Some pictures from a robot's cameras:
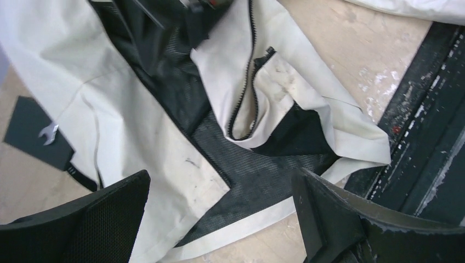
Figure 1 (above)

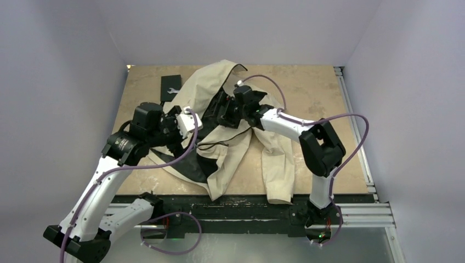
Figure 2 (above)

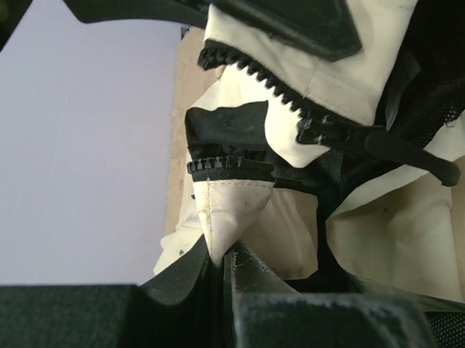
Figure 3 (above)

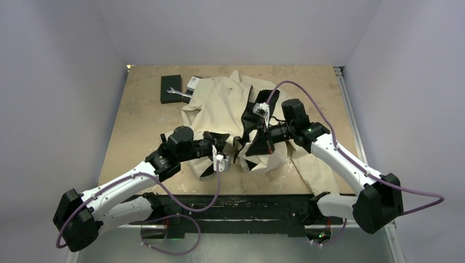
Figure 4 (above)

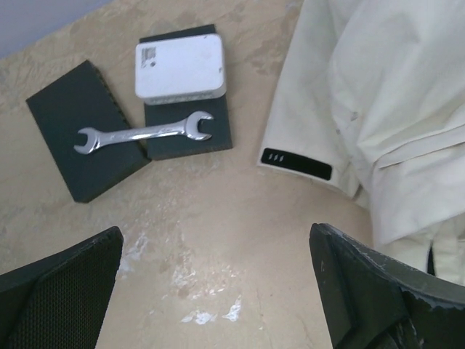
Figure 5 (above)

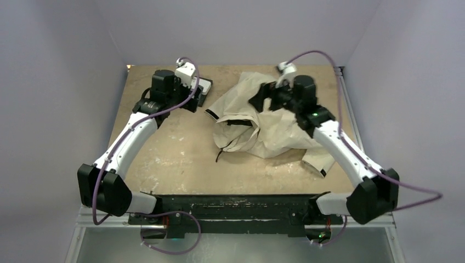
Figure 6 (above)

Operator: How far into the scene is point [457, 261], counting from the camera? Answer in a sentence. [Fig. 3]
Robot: From the lens, point [457, 261] is about 0.242 metres away.
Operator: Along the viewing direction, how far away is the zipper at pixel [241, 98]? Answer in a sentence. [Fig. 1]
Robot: From the lens, the zipper at pixel [241, 98] is about 0.313 metres away.
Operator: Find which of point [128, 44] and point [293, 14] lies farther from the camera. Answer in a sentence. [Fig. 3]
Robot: Given point [128, 44] and point [293, 14], the farther one from the lens is point [128, 44].
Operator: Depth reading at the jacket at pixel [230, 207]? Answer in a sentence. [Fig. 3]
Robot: Seen from the camera, the jacket at pixel [230, 207] lies at a depth of 0.114 metres.
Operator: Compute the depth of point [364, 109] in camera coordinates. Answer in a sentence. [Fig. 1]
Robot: The photo places point [364, 109] at a depth of 0.355 metres.
